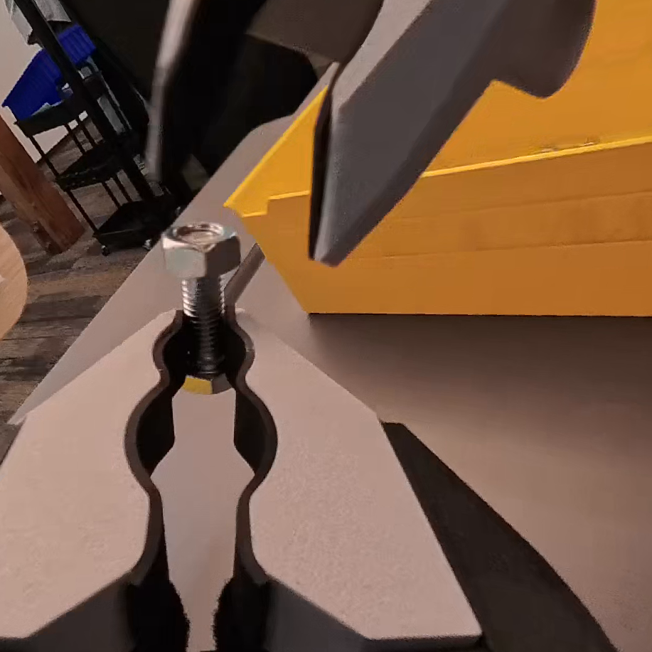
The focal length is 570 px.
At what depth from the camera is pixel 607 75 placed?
43.3 cm

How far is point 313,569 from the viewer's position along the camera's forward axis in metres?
0.07

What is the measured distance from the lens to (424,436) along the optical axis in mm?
304

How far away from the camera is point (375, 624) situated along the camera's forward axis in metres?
0.07

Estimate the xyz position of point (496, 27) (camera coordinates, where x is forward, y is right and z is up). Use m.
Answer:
(0.092, 0.022, 0.042)

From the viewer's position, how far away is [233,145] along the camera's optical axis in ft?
3.10

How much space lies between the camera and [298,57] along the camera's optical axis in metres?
1.17

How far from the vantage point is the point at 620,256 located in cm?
29.3

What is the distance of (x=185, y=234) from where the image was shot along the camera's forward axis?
125 mm

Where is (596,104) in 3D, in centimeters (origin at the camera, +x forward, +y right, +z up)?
(44.6, 17.0, 14.6)

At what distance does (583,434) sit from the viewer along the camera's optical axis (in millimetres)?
279
